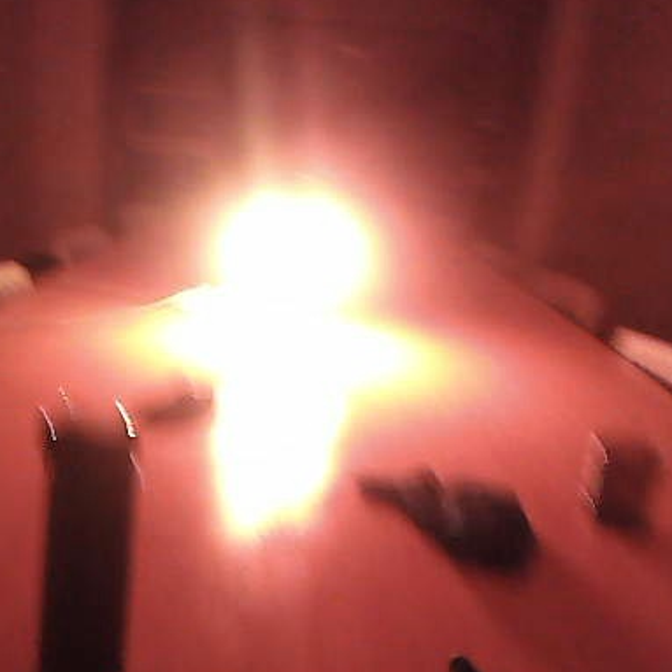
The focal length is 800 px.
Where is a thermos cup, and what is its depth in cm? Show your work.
Location: (90, 546)
Edge pixels: (44, 549), (132, 549)
Apparent size = 132 - 44 = 88 px
True size ≈ 6.2 cm
Distance = focal length · true size / apparent size = 800 · 6.2 / 88 = 56.4 cm
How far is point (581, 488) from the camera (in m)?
1.042
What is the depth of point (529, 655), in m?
0.688
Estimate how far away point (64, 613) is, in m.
0.581
